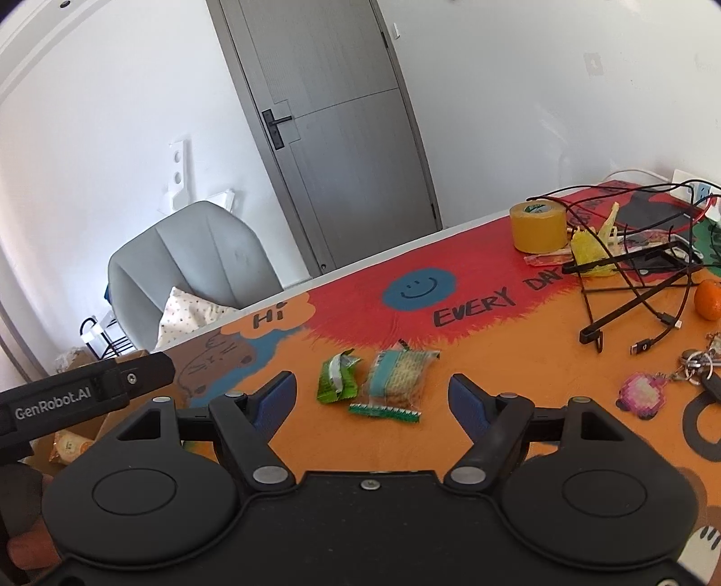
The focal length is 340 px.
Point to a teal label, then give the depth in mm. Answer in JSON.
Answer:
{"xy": [383, 373], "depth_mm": 275}

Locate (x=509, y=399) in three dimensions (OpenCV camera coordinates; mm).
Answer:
(41, 30, 90)

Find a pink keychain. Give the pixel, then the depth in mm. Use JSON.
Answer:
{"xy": [642, 392], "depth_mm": 189}

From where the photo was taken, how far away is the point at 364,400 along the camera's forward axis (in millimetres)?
279

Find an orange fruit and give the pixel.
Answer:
[709, 300]

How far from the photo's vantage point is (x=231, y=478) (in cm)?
5.3

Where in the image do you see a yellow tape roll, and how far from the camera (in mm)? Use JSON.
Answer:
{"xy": [539, 226], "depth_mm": 373}

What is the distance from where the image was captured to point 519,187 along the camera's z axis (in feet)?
3.319

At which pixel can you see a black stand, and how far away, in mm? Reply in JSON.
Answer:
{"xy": [631, 289], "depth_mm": 281}

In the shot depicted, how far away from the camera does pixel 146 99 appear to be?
1282 mm

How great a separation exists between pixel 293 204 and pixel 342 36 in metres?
0.986

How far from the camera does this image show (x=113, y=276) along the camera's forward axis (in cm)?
69.5

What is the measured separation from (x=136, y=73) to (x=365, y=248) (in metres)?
1.746

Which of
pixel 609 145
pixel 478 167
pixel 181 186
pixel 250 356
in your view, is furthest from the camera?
pixel 181 186

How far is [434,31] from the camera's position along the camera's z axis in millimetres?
1005

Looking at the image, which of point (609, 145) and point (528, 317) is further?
point (609, 145)

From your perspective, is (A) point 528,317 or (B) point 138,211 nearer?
(A) point 528,317

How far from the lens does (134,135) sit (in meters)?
1.354

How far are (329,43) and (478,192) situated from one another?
3.651 ft

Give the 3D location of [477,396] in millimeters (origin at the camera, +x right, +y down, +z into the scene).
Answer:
(34, 32, 101)

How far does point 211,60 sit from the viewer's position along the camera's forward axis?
4.213 feet

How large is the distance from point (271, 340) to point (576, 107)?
81.5 centimetres

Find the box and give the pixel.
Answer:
[106, 422]
